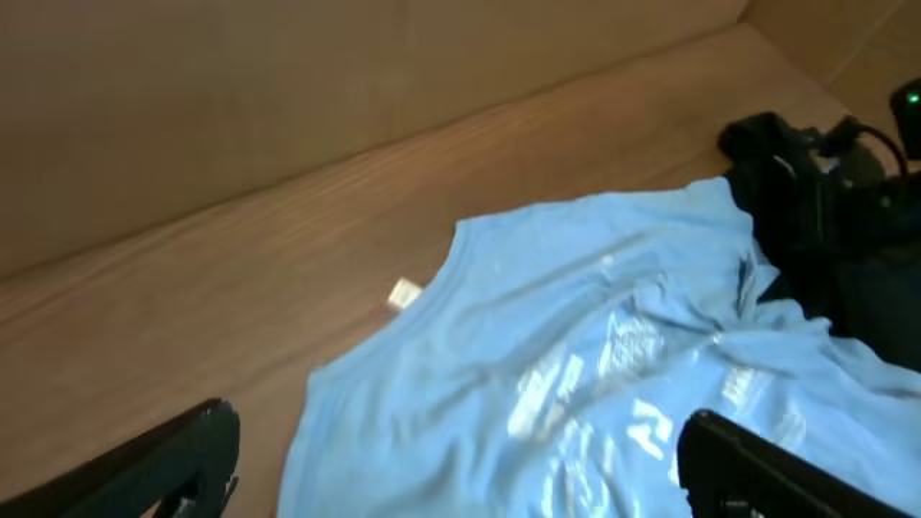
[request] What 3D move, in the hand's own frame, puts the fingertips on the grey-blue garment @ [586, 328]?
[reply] 118 mm to the right, then 183 mm down, then 303 mm forward.
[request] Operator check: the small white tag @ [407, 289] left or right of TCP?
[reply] Left.
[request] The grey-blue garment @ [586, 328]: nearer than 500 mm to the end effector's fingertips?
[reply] Yes.
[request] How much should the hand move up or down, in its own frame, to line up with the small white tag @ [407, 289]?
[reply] 144 mm down.
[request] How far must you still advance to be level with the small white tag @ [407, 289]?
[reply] Approx. 309 mm.
